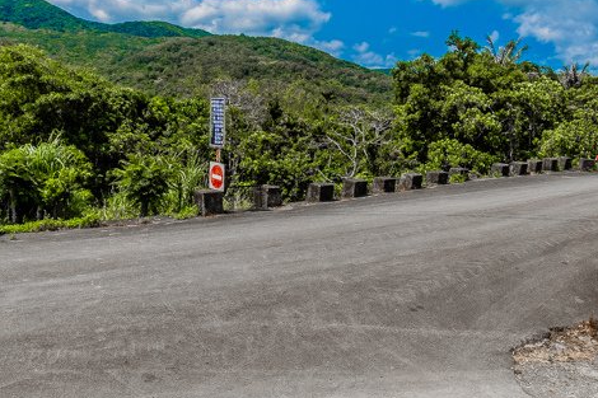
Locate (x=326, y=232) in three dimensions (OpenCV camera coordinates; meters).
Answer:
(0.43, 0.49, 9.28)

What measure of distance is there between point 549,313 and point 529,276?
1085 millimetres

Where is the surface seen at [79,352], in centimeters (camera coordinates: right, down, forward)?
(-174, 120, 478)

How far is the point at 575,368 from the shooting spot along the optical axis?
5.45 meters

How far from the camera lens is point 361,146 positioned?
74.9 ft

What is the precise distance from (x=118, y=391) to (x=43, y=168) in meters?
8.96

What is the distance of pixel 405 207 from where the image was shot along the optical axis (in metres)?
11.8

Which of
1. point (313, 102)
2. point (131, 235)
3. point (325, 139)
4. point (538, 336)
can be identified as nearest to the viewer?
point (538, 336)

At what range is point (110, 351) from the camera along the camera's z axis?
15.9ft

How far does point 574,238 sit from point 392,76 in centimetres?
1892

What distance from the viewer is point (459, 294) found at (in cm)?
687

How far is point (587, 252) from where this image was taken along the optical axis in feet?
29.1

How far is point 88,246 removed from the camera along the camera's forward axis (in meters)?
7.91

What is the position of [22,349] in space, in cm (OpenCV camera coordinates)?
(-219, 117, 476)

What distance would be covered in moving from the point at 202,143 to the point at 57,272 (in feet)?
42.0

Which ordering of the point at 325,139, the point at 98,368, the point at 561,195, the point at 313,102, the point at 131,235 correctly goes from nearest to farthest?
the point at 98,368 → the point at 131,235 → the point at 561,195 → the point at 325,139 → the point at 313,102

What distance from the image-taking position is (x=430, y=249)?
27.6ft

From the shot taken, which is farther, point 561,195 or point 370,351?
point 561,195

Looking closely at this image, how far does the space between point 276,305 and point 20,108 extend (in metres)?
14.6

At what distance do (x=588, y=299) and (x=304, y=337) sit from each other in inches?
150

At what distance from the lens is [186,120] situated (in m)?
19.8

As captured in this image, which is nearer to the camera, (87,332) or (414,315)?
(87,332)

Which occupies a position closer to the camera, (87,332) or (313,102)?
(87,332)
